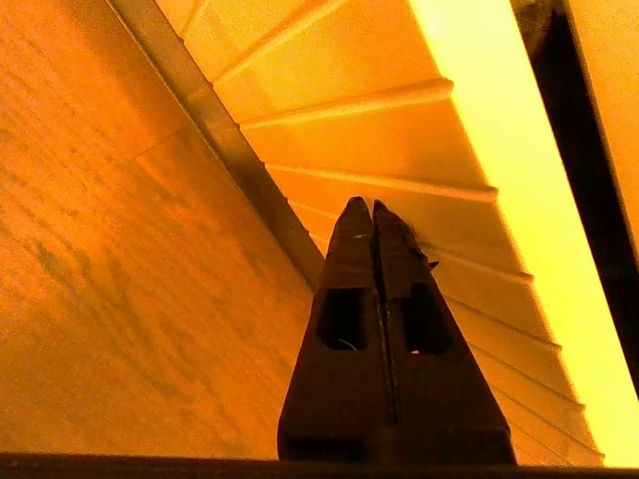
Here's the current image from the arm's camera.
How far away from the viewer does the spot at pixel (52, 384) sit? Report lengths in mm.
441 millimeters
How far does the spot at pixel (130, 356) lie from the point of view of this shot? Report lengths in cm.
47.0 centimeters
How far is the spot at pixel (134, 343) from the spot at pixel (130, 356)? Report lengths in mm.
16 millimeters
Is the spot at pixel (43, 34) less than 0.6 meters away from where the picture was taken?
yep
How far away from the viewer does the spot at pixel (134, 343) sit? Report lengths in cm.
47.0 centimeters
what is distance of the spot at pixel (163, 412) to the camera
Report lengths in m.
0.496 meters
